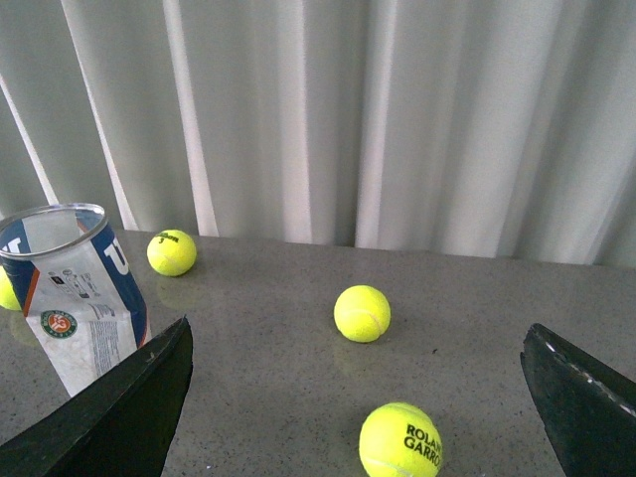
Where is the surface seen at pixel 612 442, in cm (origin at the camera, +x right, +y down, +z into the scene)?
(5.4, 3.7, 7.2)

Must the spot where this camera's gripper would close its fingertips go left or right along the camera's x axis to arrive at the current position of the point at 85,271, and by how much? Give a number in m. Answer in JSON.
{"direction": "left", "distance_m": 0.165}

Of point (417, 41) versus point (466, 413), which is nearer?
point (466, 413)

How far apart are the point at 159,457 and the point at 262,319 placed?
0.436 meters

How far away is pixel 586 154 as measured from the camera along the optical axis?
1.866 ft

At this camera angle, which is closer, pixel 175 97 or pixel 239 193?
pixel 175 97

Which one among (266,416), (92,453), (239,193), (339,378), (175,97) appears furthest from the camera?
(239,193)

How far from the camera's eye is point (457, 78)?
545mm

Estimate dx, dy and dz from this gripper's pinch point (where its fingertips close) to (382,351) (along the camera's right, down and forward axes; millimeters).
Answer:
(67, 105, 367)

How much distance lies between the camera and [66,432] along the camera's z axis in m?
0.063

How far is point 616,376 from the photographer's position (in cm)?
7.7

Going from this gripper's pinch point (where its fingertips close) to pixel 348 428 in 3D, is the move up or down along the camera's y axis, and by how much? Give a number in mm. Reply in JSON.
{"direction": "down", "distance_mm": 156}

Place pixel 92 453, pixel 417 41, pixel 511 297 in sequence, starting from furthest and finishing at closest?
pixel 511 297 > pixel 417 41 > pixel 92 453

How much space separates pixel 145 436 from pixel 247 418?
33.9cm

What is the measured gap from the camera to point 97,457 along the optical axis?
0.066 metres

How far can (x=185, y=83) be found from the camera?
0.550 meters

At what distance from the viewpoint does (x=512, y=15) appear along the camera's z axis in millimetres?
480

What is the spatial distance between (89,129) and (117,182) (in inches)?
3.69

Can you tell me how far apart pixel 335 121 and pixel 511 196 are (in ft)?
0.948

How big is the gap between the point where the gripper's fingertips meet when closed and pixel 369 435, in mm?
255

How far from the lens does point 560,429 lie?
8.5 cm

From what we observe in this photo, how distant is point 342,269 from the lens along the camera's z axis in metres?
0.621

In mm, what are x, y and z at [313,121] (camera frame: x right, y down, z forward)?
(-7, -174, 566)

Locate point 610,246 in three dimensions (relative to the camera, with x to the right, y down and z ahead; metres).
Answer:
(0.480, 0.006, 0.644)

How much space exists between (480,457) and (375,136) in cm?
41.4

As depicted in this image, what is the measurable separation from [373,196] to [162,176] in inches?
14.38
